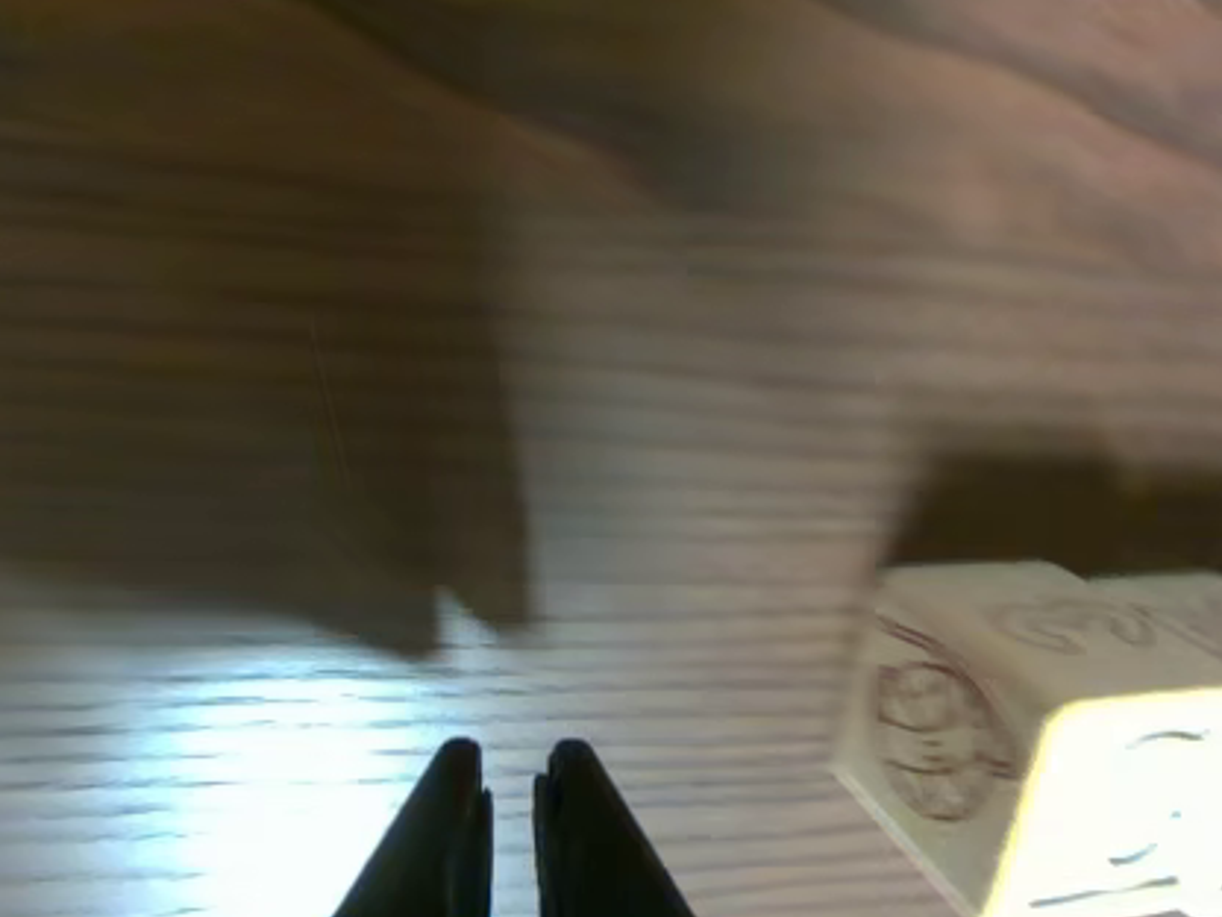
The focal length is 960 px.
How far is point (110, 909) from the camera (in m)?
0.107
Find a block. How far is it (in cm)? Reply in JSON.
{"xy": [1050, 836], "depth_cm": 9.7}
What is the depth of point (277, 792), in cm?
10.8
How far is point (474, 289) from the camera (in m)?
0.094
